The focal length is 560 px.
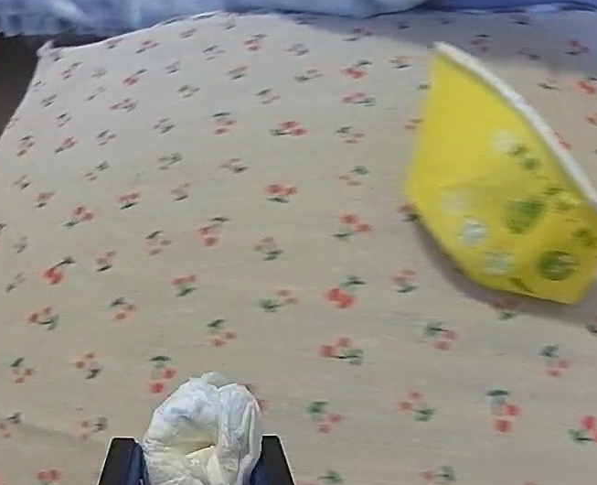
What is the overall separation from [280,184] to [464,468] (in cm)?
16.8

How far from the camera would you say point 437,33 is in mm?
353

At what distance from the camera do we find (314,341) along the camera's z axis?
0.796ft

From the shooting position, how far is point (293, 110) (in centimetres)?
32.7

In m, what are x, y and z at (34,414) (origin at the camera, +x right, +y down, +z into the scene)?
(-0.123, 0.080, 0.235)

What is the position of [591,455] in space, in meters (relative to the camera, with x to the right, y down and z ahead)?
(0.125, 0.082, 0.200)

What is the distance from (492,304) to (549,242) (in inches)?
1.72

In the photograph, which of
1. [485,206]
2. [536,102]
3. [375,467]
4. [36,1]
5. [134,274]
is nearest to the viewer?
[375,467]

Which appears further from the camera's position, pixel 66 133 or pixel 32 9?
pixel 32 9

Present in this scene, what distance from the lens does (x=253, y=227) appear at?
28.2cm

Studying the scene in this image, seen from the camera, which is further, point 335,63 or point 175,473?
point 335,63

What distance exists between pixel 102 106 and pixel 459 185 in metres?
0.244

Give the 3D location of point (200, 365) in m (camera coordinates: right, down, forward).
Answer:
(-0.043, 0.054, 0.242)

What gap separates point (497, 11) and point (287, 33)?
0.490 feet

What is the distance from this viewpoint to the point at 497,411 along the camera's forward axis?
216 millimetres

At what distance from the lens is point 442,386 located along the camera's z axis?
0.738ft

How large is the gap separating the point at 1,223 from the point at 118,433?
0.176 m

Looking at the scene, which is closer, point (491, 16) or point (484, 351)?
point (484, 351)

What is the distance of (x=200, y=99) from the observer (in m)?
0.344

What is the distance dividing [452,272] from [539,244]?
4.9cm

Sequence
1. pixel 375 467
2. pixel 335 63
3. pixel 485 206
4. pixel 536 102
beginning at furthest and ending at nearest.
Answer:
pixel 335 63 > pixel 536 102 > pixel 485 206 > pixel 375 467

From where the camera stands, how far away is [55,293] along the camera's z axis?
273mm

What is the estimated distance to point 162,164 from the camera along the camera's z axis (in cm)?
31.6
